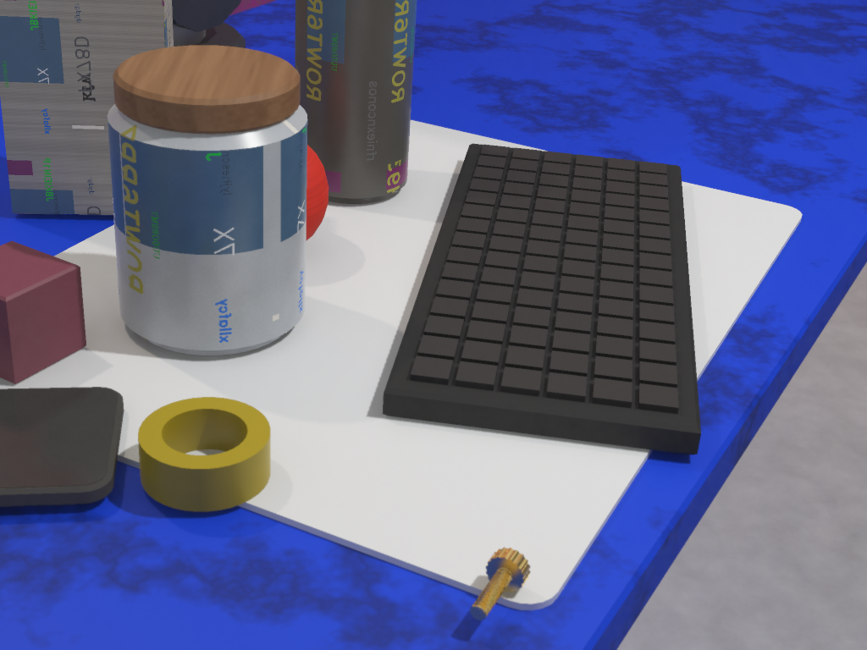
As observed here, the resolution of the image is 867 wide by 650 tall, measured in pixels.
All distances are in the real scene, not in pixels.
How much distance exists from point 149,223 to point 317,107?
0.19m

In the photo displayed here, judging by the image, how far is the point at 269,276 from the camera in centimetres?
55.6

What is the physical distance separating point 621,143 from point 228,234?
0.39m

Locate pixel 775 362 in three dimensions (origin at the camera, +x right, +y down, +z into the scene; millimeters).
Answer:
(161, 18, 600)

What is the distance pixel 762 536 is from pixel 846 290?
1112mm

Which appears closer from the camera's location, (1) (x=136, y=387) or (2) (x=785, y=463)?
(1) (x=136, y=387)

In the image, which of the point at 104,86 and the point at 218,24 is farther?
the point at 218,24

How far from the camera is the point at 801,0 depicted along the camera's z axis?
4.069 feet

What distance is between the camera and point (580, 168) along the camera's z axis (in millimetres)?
751

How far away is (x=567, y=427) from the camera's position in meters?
0.52

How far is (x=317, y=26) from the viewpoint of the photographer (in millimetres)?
678

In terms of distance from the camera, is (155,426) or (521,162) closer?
(155,426)

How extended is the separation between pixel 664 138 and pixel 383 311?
331 mm

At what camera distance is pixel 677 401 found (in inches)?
20.65

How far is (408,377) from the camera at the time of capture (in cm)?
53.4

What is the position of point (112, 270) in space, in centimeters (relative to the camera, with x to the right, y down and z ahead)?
(-16.0, -2.7, 63.6)

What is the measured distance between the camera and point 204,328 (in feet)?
1.82
